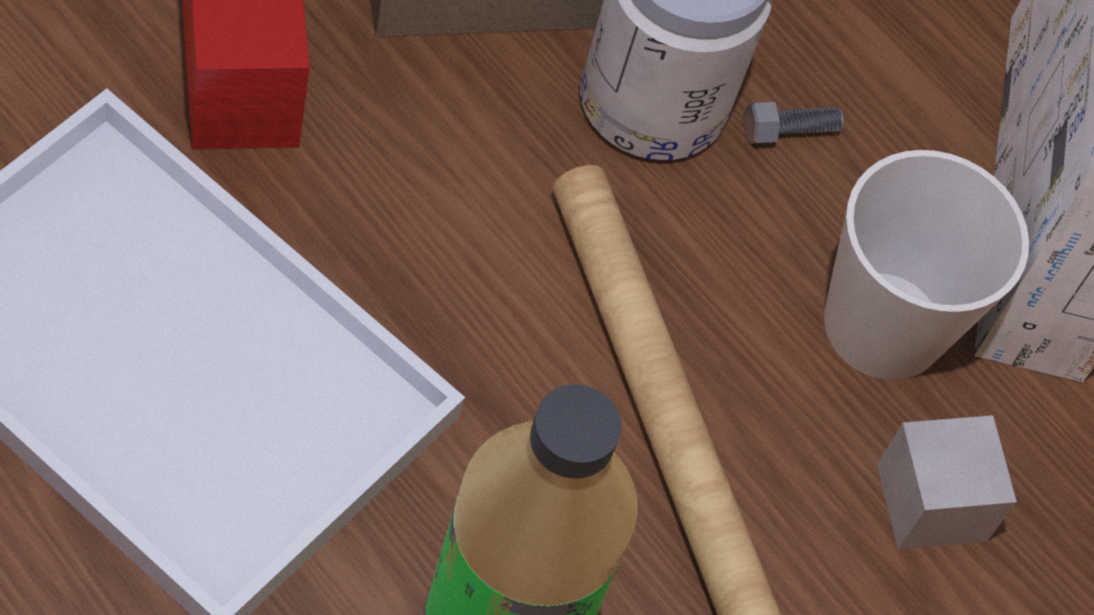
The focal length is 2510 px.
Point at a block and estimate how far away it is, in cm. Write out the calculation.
Position in the image: (945, 482)
Endpoints: (883, 487), (1008, 476)
Apparent size = sqrt((1008 - 883)^2 + (487 - 476)^2) = 125 px
Physical size ≈ 5.7 cm
Distance from the camera = focal length * physical size / apparent size = 2510 * 5.7 / 125 = 114.5 cm
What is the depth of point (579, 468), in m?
0.859
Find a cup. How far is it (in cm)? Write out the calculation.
Position in the image: (926, 254)
Endpoints: (829, 339), (992, 176)
Apparent size = sqrt((992 - 829)^2 + (339 - 176)^2) = 231 px
Physical size ≈ 10.5 cm
Distance from the camera = focal length * physical size / apparent size = 2510 * 10.5 / 231 = 114.1 cm
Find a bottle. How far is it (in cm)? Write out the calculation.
Position in the image: (540, 515)
Endpoints: (461, 487), (630, 537)
Apparent size = sqrt((630 - 461)^2 + (537 - 487)^2) = 176 px
Physical size ≈ 6.4 cm
Distance from the camera = focal length * physical size / apparent size = 2510 * 6.4 / 176 = 91.3 cm
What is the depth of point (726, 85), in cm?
112.7
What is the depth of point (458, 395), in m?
1.076
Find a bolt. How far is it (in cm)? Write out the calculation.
Position in the image: (788, 121)
Endpoints: (743, 123), (842, 118)
Apparent size = sqrt((842 - 743)^2 + (123 - 118)^2) = 99 px
Physical size ≈ 4.8 cm
Distance from the camera = focal length * physical size / apparent size = 2510 * 4.8 / 99 = 121.7 cm
